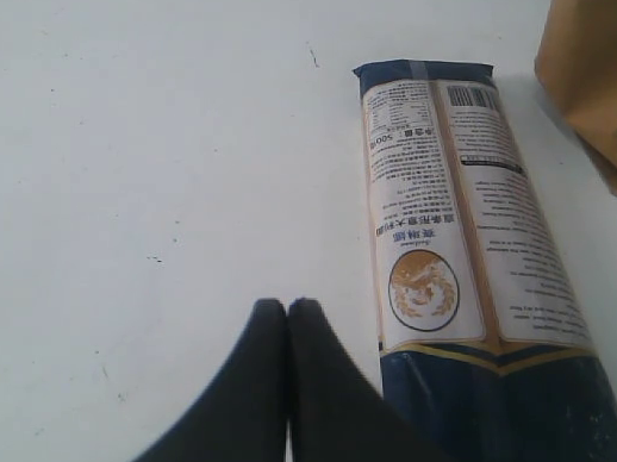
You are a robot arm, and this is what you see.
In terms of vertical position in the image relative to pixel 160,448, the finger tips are further up.
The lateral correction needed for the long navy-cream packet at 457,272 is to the right.
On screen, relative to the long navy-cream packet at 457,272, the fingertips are lower.
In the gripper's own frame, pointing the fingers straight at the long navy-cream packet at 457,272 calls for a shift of 8.0 cm right and 6.0 cm down.
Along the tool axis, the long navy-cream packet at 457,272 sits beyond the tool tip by 13.7 cm.
